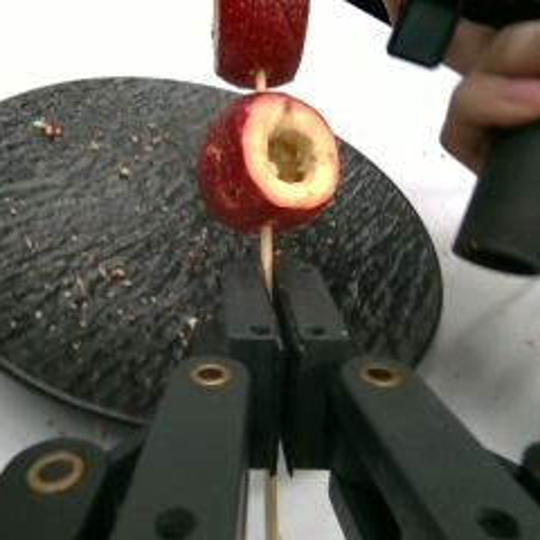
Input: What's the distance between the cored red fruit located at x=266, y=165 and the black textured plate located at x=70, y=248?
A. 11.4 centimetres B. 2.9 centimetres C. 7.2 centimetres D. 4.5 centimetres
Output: A
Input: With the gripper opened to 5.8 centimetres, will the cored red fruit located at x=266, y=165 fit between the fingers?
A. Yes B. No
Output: A
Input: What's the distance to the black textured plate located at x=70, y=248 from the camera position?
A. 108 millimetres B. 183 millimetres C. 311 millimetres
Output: B
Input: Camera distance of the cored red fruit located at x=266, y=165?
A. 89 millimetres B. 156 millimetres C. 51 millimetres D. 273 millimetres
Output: A
